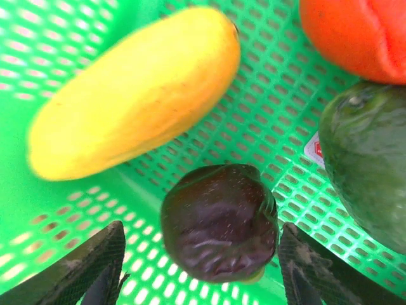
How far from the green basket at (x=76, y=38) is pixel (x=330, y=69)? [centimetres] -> 13.8 cm.
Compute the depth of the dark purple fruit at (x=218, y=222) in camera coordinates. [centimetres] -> 10.0 cm.
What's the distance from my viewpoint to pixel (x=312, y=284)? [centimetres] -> 6.8 cm.
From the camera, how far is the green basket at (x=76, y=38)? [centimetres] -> 13.2 cm.
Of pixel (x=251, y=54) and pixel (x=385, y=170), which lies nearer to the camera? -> Pixel (x=385, y=170).
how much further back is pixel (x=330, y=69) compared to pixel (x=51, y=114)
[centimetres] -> 2.1 cm.
